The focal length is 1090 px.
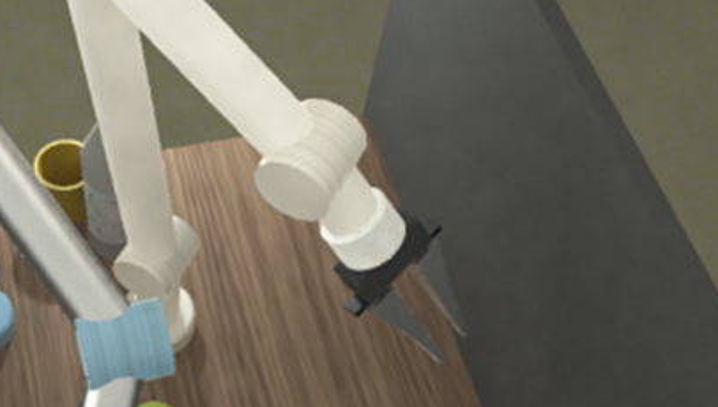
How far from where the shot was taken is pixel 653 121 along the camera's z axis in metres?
2.517

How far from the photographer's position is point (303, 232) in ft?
4.793

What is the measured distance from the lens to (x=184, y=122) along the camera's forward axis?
2.329m

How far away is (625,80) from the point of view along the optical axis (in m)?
2.576

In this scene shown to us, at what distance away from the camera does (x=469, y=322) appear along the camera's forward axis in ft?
4.413

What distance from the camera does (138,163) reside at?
104.6cm
